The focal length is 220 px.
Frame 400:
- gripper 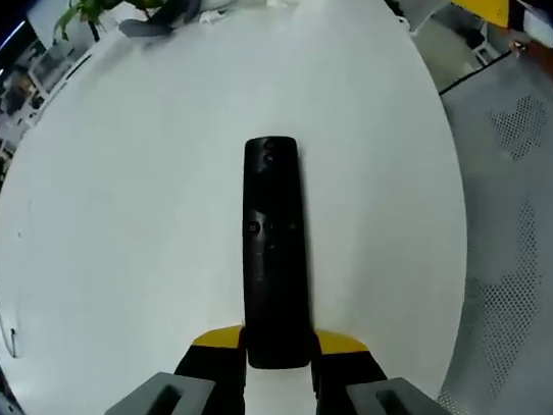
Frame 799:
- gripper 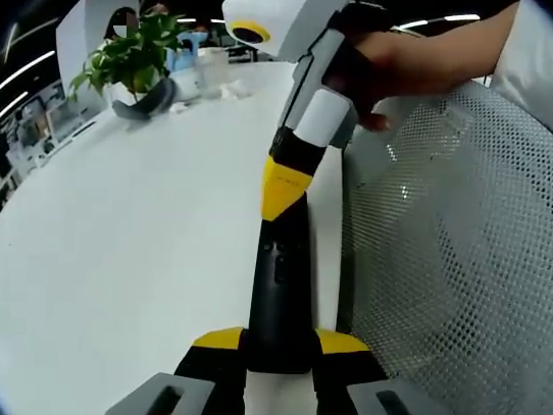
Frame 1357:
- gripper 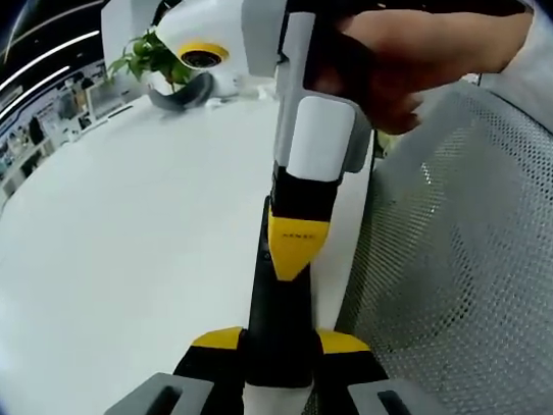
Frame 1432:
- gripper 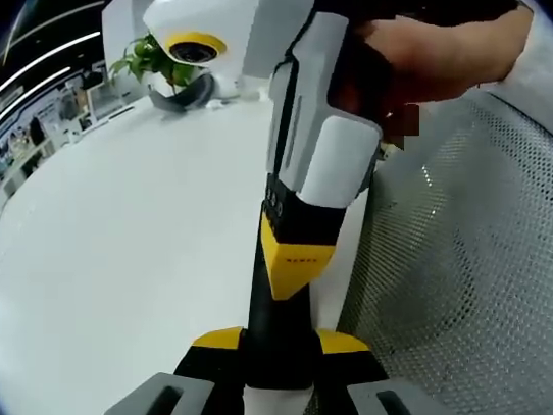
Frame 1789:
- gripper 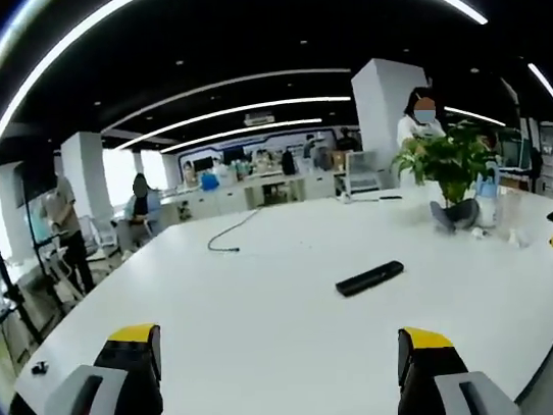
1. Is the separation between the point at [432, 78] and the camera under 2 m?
no
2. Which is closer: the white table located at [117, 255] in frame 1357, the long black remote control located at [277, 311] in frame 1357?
the long black remote control
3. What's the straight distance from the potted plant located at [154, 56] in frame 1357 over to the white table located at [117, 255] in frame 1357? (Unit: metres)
about 0.540 m
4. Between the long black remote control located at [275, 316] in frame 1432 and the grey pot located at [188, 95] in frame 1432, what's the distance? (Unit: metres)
about 0.584 m
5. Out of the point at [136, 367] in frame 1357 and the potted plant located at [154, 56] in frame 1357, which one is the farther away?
the potted plant located at [154, 56] in frame 1357
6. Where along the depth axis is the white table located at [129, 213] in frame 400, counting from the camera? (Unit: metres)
about 0.151 m
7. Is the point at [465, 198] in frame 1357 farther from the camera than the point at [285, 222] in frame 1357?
yes
